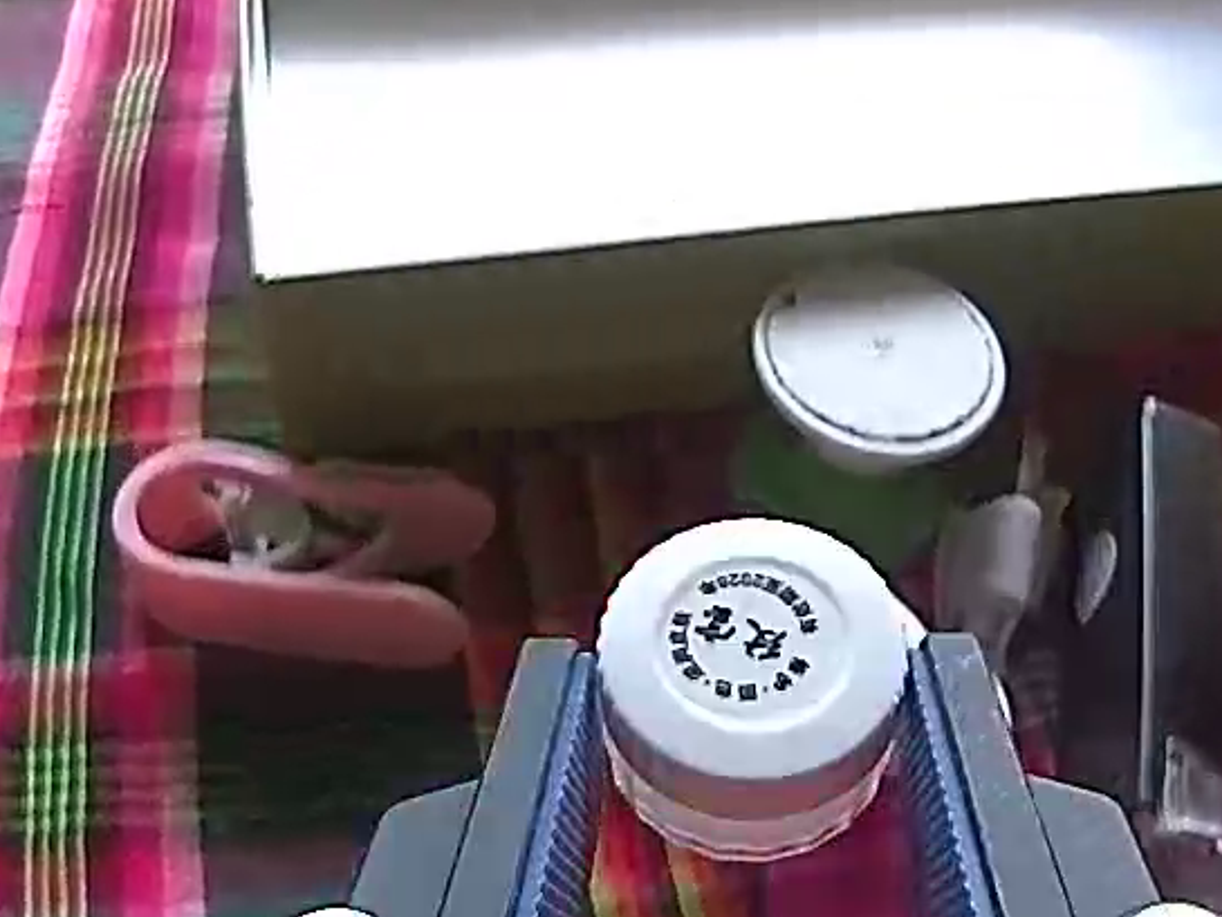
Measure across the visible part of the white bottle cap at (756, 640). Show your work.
Actual size ≈ 3.1 cm
Opposite edges: (706, 852), (784, 523)
Apparent size = √((784 - 706)² + (852 - 523)²) = 338 px
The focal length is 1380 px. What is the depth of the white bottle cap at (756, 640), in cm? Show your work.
Depth = focal length × actual size / apparent size = 1380 × 3.1 / 338 = 12.7 cm
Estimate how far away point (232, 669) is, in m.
0.172
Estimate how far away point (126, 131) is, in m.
0.243
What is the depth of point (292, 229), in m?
0.226
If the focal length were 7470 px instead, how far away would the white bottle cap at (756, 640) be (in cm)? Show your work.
Depth = focal length × actual size / apparent size = 7470 × 3.1 / 338 = 68.5 cm
